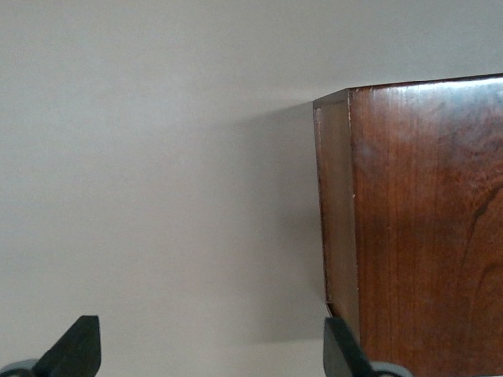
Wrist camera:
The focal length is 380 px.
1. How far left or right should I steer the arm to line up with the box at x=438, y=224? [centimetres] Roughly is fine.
23 cm to the right
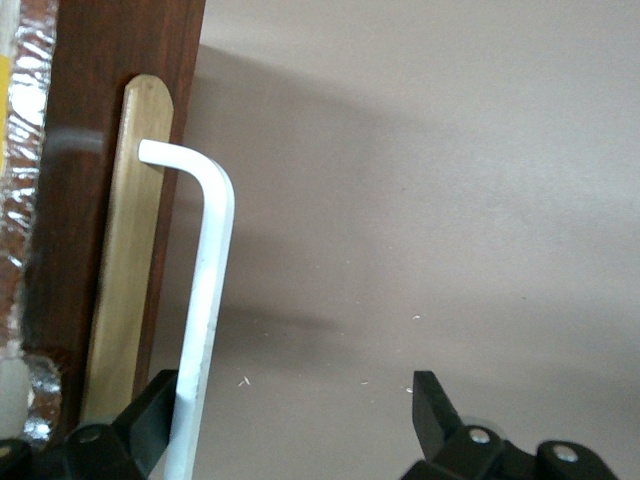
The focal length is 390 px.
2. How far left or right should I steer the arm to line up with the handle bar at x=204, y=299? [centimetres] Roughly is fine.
3 cm to the left
